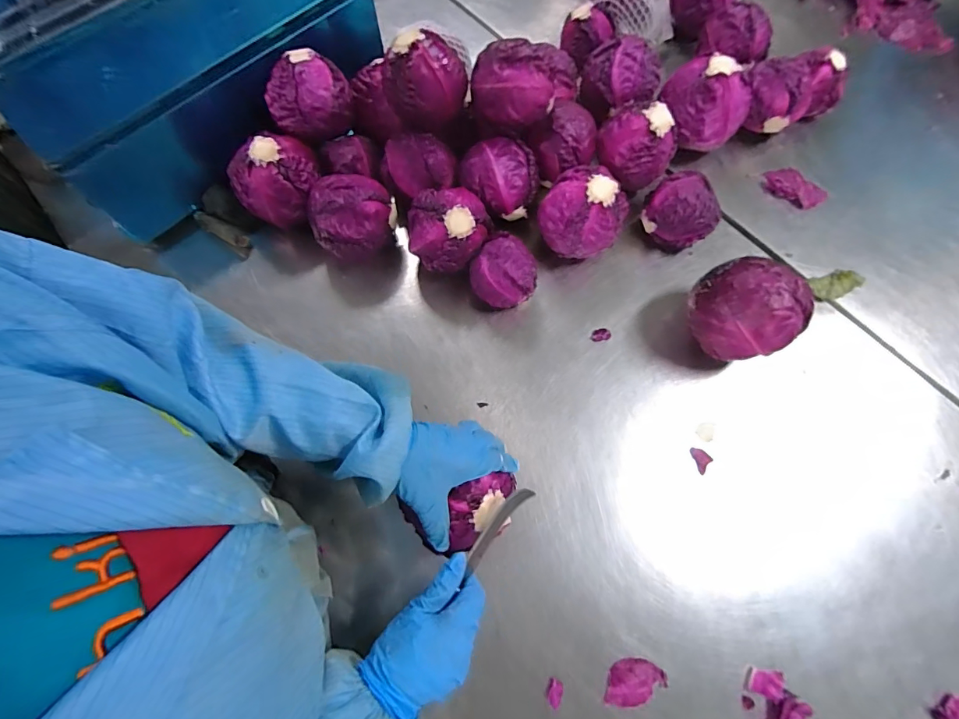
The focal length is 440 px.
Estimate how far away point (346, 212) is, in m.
0.582
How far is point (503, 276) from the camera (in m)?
0.576
